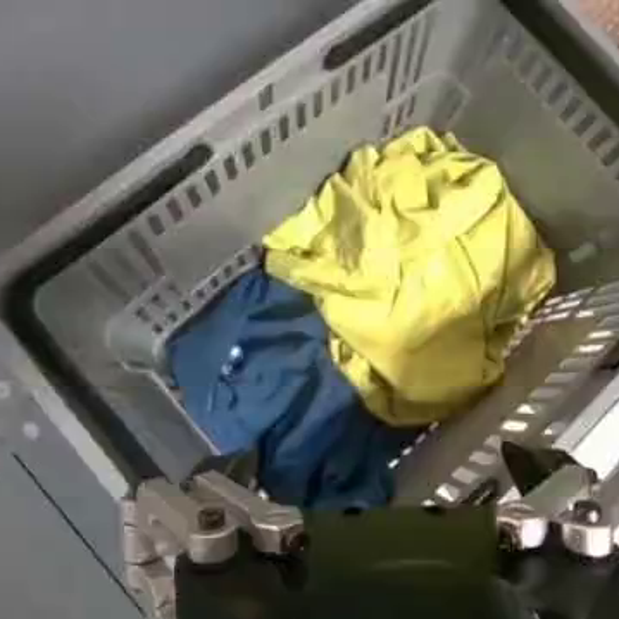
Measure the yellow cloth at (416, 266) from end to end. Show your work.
Real span: about 22.2 cm
Edges: (345, 169), (497, 376)
Span in the image = sqrt((497 - 345)^2 + (376 - 169)^2) = 257 px
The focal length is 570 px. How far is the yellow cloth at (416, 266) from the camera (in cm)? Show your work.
Depth = focal length * real span / span in the image = 570 * 22.2 / 257 = 49.2 cm
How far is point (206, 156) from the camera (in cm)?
35.9
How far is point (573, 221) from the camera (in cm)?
50.3
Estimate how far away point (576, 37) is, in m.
0.402
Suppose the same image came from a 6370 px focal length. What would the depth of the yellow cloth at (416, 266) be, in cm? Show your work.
Depth = focal length * real span / span in the image = 6370 * 22.2 / 257 = 550.2 cm
